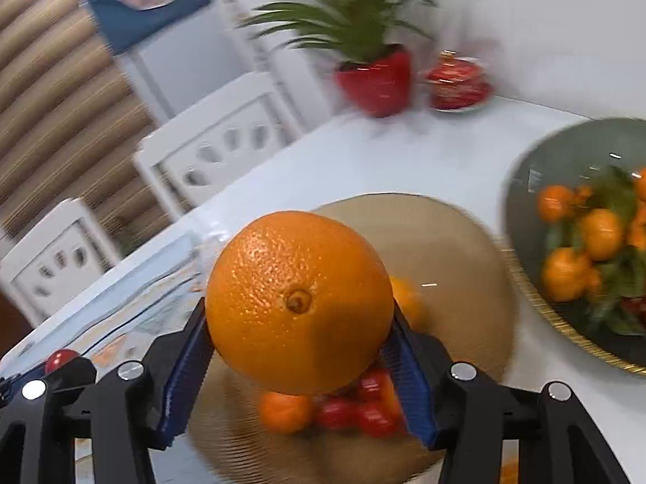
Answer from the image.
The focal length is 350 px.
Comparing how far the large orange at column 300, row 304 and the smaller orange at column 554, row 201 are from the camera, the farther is the smaller orange.
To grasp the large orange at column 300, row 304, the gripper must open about 2.2in.
